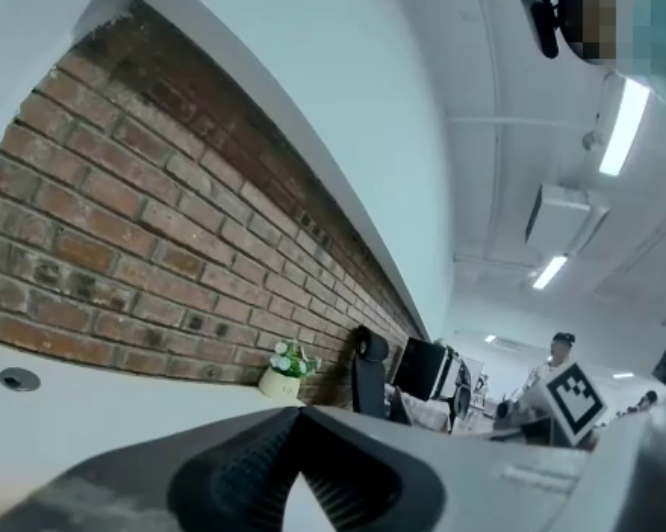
Prompt: I want to know how far pixel (330, 402) is from the camera.
Response: 106.5 cm

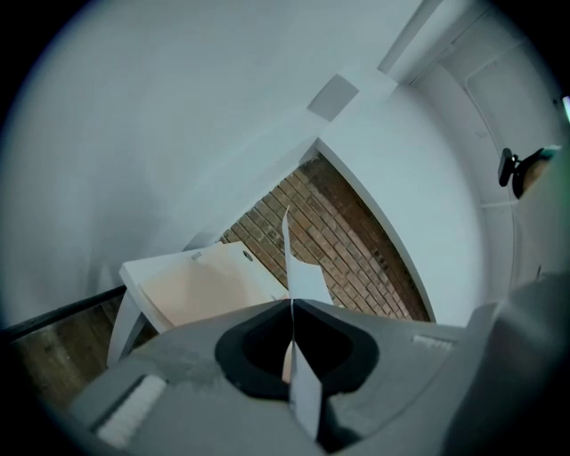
Prompt: I want to know how far pixel (194, 305) is from the camera.
Response: 17.1 cm

